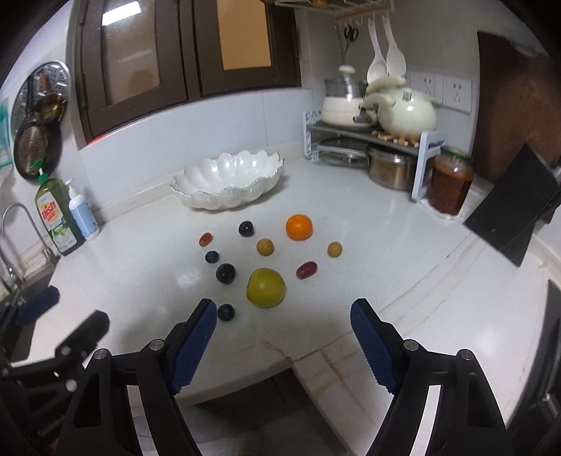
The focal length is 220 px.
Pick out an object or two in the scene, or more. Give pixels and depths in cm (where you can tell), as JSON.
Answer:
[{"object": "jar", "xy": [451, 184], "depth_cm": 34.1}, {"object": "white counter", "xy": [147, 281], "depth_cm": 30.7}, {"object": "black knife block", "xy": [515, 218]}, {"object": "green apple", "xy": [265, 288], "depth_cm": 23.8}, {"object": "empty white scalloped bowl", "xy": [228, 184]}]

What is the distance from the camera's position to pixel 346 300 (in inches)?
10.15

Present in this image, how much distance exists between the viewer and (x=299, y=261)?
0.32 m

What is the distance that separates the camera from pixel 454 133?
0.38 m

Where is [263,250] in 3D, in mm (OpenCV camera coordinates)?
(-32, 15, 328)

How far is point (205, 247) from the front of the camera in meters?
0.37

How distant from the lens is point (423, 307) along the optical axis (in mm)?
230

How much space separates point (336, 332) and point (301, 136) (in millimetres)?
666

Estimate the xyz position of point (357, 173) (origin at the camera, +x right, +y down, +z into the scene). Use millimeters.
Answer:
(216, -199, 589)

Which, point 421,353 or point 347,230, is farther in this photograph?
point 347,230

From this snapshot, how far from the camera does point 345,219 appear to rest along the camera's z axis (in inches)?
15.74

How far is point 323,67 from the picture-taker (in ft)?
1.85

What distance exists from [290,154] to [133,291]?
2.060 feet

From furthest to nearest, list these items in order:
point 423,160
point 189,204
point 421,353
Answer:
point 189,204, point 423,160, point 421,353

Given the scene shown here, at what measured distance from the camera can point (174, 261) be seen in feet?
1.12

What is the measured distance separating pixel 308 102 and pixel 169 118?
457 mm

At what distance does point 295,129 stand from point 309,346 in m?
0.67

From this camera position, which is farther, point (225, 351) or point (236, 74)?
point (236, 74)
